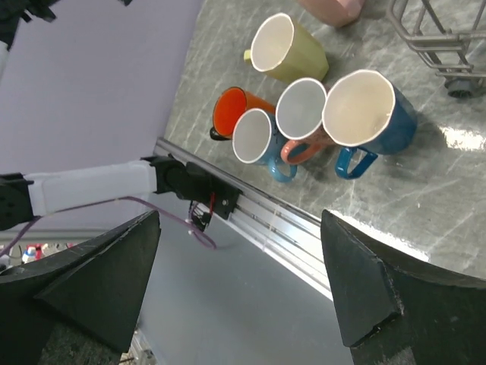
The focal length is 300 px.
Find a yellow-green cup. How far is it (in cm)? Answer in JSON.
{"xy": [277, 46], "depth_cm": 45.4}
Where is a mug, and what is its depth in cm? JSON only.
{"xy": [368, 117], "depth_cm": 33.4}
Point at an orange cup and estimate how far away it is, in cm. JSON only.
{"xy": [235, 100], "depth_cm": 53.9}
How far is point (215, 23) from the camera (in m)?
0.74
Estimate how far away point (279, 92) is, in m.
0.56
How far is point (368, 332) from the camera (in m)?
0.09
